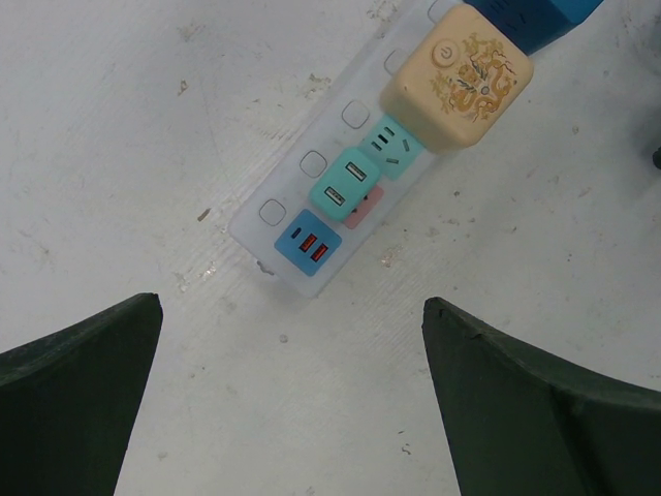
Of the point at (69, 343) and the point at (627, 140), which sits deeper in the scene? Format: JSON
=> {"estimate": "point at (627, 140)"}
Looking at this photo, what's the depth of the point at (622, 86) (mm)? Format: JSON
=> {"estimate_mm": 326}
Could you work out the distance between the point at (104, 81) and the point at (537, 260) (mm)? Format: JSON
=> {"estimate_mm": 343}
